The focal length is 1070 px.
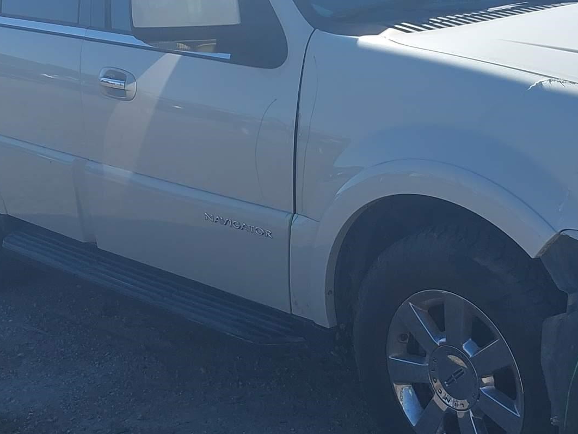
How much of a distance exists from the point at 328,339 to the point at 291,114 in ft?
2.76

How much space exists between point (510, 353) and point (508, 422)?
227 mm

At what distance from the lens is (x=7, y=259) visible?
587 cm

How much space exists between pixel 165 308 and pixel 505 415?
163 cm

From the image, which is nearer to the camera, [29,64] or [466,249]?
[466,249]

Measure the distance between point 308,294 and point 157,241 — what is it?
0.92m

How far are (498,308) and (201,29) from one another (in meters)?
1.46

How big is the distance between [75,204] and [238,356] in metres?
1.01

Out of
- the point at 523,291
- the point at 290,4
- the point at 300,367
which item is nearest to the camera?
the point at 523,291

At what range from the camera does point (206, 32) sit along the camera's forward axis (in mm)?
3834

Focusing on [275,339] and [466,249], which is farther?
[275,339]

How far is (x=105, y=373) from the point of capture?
16.3 ft

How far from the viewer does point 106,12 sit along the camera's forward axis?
462cm

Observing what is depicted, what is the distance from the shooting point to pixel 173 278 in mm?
4615

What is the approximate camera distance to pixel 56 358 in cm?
519

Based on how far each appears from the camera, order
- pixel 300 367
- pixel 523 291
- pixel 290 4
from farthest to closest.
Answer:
pixel 300 367 → pixel 290 4 → pixel 523 291

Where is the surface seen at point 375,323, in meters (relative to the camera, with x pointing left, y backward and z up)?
(-0.29, -3.61, -0.36)

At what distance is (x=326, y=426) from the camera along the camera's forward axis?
430 centimetres

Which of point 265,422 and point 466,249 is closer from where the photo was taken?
point 466,249

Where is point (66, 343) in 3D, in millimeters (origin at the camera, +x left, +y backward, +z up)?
(1069, -5349, -612)

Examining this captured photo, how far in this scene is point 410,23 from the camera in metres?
3.74

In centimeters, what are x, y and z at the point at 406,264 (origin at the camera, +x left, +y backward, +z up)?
(-38, -343, -15)

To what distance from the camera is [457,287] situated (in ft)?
10.8
